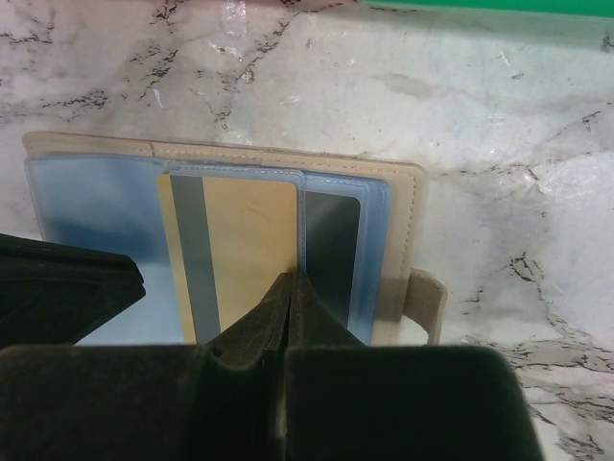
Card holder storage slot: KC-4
> What is the distance between the marble bench seen at (460, 125) and the point at (71, 419), measured point to point (centimeters)? Just the number.
12.3
> Find the distance between the spot seen at (331, 250) and the camera. In centimeters, please. Just the number.
14.3
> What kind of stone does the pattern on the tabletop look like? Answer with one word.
Marble
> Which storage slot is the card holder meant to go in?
The card holder should go in slot KC-4.
> What's the range from the camera to the gold card seen at (249, 240) (centimeters)? Just the number.
14.8
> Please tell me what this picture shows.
A black gripper reaches over a beige card holder with blue-edged sleeves and a gold card, lying on a white surface with dark veins.
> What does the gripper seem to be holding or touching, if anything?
A gold card with a grey stripe
